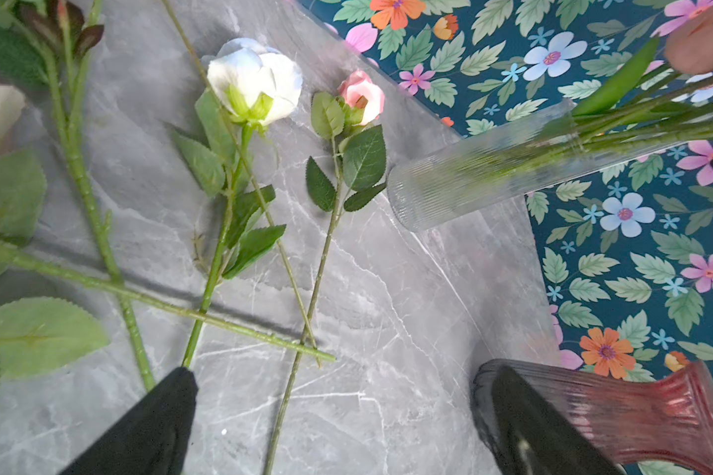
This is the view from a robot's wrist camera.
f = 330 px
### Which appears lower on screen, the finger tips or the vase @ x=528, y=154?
The finger tips are lower in the image.

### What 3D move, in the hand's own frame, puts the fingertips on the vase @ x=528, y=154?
Shift 6.9 inches to the right, 1.0 inches down and 9.6 inches forward.

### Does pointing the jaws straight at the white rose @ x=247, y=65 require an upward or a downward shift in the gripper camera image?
Go up.

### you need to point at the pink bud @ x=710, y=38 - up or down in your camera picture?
Up from the camera's view.

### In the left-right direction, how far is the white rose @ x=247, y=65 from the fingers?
Something like 3.0 inches to the left.

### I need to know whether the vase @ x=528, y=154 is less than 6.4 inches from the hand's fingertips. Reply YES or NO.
NO

